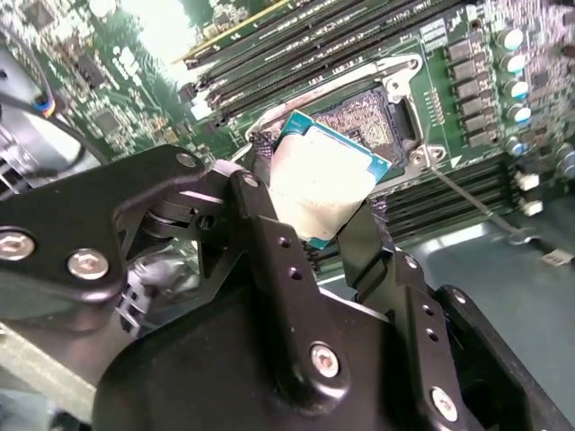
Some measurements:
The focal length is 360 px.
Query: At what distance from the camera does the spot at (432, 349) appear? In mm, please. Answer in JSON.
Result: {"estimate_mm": 79}
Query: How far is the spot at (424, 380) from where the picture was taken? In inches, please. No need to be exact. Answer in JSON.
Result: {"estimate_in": 3}
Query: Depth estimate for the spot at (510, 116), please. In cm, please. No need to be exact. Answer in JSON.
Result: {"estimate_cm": 19}
